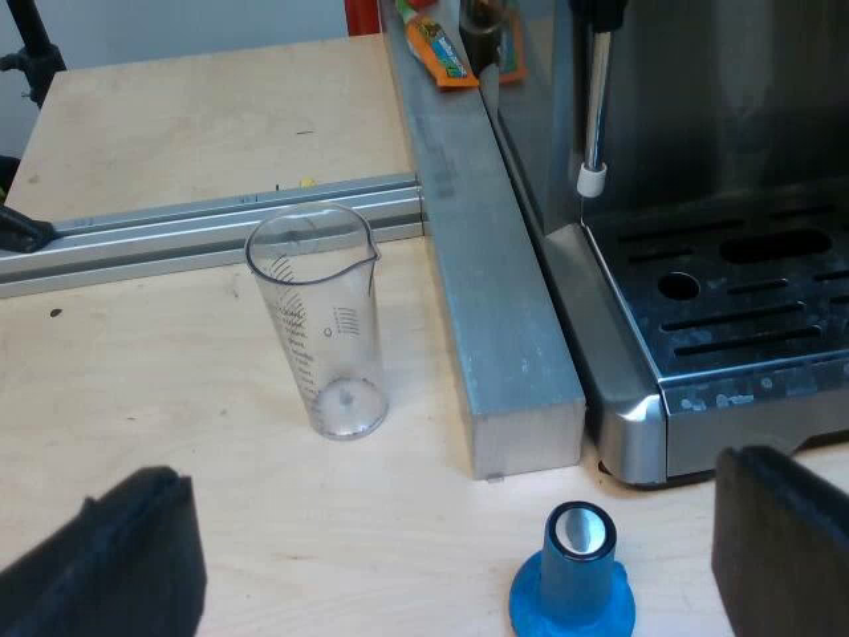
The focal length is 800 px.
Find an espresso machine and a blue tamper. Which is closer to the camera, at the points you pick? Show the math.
Espresso machine: at (673, 132), depth: about 39.0 cm
Blue tamper: at (571, 591), depth: about 29.1 cm
Comparison: 29.1 < 39.0
Answer: blue tamper
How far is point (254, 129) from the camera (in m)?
0.596
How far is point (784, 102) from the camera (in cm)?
39.0
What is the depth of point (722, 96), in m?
0.382
